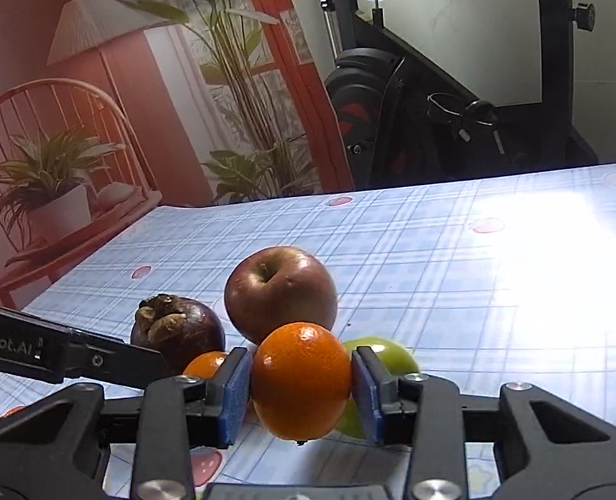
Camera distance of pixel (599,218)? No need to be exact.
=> roughly 282mm
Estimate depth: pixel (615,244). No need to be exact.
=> roughly 251mm
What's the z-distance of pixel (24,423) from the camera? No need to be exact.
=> roughly 69mm
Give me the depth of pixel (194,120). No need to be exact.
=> roughly 1021mm
